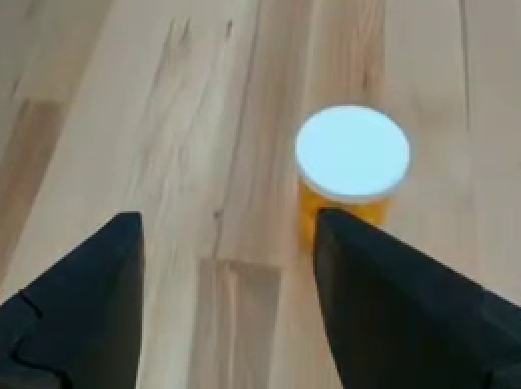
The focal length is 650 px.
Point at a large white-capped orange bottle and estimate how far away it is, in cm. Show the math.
Position in the image: (350, 168)
Opposite edges: (299, 178), (406, 175)
Size in the image = sqrt((406 - 299)^2 + (178 - 175)^2) = 107 px
Actual size: about 4.2 cm
Distance = focal length * actual size / size in the image = 650 * 4.2 / 107 = 25.5 cm
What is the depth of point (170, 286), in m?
0.305
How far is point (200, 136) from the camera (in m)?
0.357
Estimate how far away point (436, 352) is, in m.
0.067
